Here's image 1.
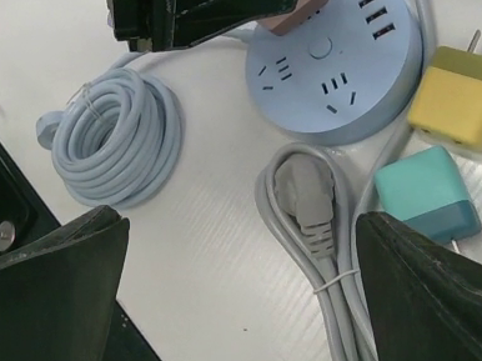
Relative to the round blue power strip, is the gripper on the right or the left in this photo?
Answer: left
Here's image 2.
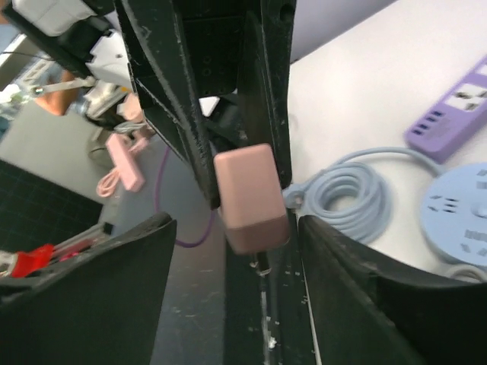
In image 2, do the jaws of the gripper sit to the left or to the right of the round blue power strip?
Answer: left
